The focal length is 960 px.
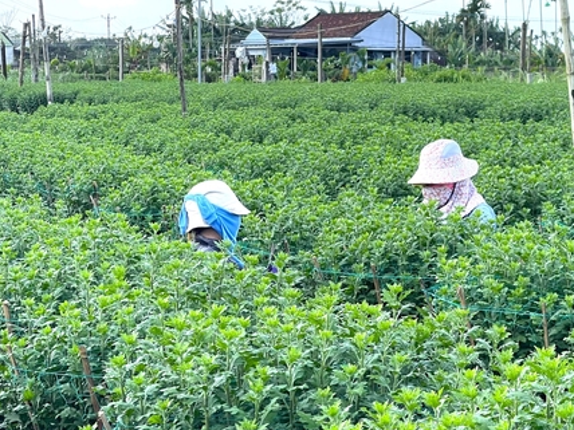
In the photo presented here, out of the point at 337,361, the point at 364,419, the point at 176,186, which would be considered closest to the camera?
the point at 364,419

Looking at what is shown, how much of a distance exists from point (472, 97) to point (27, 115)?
11.3 metres

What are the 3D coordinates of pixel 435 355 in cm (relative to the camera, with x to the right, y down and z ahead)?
(72, 68, 464)

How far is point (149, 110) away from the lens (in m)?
24.0

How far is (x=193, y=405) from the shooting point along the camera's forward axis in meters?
4.26

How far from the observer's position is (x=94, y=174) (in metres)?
11.0

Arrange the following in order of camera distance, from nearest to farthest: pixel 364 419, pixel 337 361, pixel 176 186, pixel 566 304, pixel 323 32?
pixel 364 419 → pixel 337 361 → pixel 566 304 → pixel 176 186 → pixel 323 32

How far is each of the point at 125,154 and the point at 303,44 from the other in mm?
54088

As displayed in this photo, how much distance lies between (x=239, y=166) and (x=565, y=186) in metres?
4.38

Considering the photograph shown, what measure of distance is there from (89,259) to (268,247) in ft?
5.84

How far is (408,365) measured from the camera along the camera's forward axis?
4511 millimetres

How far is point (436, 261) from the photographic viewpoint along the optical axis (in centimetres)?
669

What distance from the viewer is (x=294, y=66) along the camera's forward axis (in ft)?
189

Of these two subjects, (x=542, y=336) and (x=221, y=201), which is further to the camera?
(x=221, y=201)

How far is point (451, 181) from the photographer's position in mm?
8143

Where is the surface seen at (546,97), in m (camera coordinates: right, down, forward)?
(6.66, -3.03, 24.14)

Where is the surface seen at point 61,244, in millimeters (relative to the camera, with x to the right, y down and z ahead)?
(-1632, 211, 7085)

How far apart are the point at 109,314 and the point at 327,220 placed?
8.92ft

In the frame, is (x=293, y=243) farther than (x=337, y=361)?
Yes

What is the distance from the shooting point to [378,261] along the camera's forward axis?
6882mm

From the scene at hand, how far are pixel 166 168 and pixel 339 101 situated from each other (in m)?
16.2

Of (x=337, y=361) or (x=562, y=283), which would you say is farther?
(x=562, y=283)

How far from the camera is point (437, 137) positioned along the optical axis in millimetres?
14080
